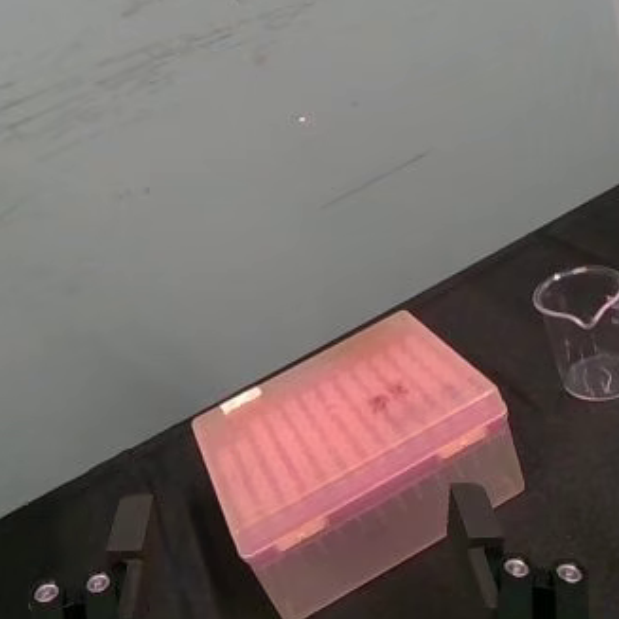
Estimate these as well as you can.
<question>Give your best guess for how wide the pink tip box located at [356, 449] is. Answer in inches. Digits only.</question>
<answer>4.5</answer>
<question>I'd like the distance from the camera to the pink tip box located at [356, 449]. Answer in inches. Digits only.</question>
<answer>11.5</answer>
